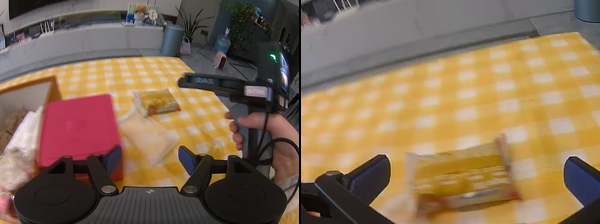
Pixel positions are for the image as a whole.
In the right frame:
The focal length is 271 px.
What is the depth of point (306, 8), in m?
1.64
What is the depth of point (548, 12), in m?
1.57
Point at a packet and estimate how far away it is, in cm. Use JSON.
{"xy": [464, 181], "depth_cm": 25.5}
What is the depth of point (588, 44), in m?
0.47
